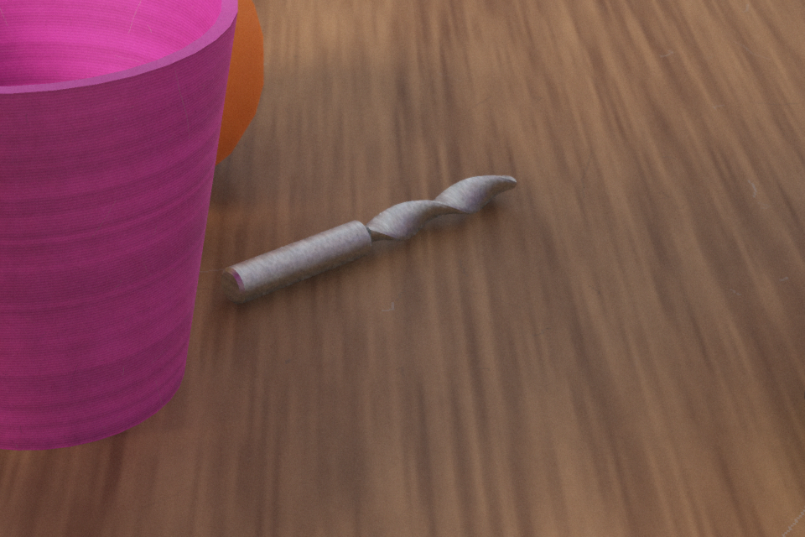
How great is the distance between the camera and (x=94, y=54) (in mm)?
368

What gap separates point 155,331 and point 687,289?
0.128 m

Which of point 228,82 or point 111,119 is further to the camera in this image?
point 228,82

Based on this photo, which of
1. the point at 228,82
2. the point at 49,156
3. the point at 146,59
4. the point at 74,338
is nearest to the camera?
the point at 49,156

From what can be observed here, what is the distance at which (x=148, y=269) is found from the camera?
0.329m

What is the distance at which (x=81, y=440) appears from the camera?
1.126 ft

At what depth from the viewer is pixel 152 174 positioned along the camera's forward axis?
31.6 centimetres

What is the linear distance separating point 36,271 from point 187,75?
4.4cm

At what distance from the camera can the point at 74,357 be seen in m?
0.330

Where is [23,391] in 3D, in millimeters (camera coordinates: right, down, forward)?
(-70, 23, 332)

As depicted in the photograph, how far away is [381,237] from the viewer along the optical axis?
0.410 m

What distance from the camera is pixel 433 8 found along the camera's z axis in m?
0.551

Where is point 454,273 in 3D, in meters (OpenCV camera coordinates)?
(0.012, 0.001, 0.406)

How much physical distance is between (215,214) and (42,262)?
11.5 cm

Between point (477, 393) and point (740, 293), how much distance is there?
0.075m

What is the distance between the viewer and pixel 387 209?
417mm

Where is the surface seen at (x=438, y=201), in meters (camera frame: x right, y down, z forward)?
(0.008, -0.016, 0.421)

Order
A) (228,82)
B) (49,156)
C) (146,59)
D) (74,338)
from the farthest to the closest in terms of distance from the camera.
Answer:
1. (228,82)
2. (146,59)
3. (74,338)
4. (49,156)

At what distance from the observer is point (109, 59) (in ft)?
1.204

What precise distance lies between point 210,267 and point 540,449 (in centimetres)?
9.8

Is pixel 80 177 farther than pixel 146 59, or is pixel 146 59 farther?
pixel 146 59

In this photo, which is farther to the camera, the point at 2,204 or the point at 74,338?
the point at 74,338
